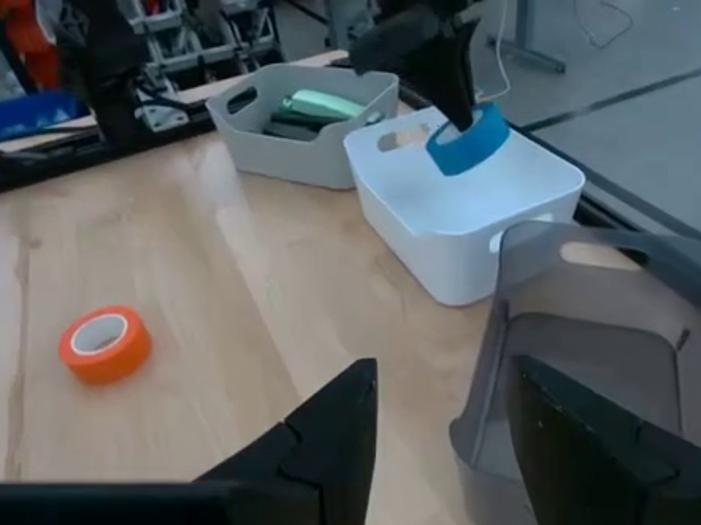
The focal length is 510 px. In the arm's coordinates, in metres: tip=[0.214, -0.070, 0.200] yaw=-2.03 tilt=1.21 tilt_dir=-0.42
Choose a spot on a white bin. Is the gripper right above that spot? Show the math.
White bin: at (440, 216)
Going straight down, the gripper lands: below the image
Offset right in the image ≈ 0.018 m
Offset up in the image ≈ 0.356 m
Image right, in the arm's axes = (cos(yaw), sin(yaw)) = (cos(-2.03), sin(-2.03)) = (-0.443, -0.896)
Image up, in the arm's axes = (-sin(yaw), cos(yaw)) = (0.896, -0.443)
Move = offset right × image right + offset up × image up = 0.018 × (-0.443, -0.896) + 0.356 × (0.896, -0.443) = (0.311, -0.174) m
New position = tip + move = (0.214, -0.070) + (0.311, -0.174) = (0.525, -0.244) m
Length of the move = √(0.311² + (-0.174)²) = 0.356 m
Lined up (within 0.02 m)? 0.356 ≥ 0.02, so no
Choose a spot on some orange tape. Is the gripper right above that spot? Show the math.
Orange tape: at (105, 346)
Going straight down, the gripper lands: below the image
Offset right in the image ≈ -0.262 m
Offset up in the image ≈ 0.208 m
Image right, in the arm's axes = (cos(yaw), sin(yaw)) = (cos(-2.03), sin(-2.03)) = (-0.443, -0.896)
Image up, in the arm's axes = (-sin(yaw), cos(yaw)) = (0.896, -0.443)
Move = offset right × image right + offset up × image up = -0.262 × (-0.443, -0.896) + 0.208 × (0.896, -0.443) = (0.302, 0.143) m
New position = tip + move = (0.214, -0.070) + (0.302, 0.143) = (0.516, 0.073) m
Length of the move = √(0.302² + 0.143²) = 0.334 m
Lined up (within 0.02 m)? 0.334 ≥ 0.02, so no
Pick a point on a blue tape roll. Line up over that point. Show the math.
Blue tape roll: at (463, 151)
Going straight down, the gripper lands: below the image
Offset right in the image ≈ 0.037 m
Offset up in the image ≈ 0.296 m
Image right, in the arm's axes = (cos(yaw), sin(yaw)) = (cos(-2.03), sin(-2.03)) = (-0.443, -0.896)
Image up, in the arm's axes = (-sin(yaw), cos(yaw)) = (0.896, -0.443)
Move = offset right × image right + offset up × image up = 0.037 × (-0.443, -0.896) + 0.296 × (0.896, -0.443) = (0.249, -0.164) m
New position = tip + move = (0.214, -0.070) + (0.249, -0.164) = (0.463, -0.234) m
Length of the move = √(0.249² + (-0.164)²) = 0.298 m
Lined up before moving (within 0.02 m)? 0.298 ≥ 0.02, so no
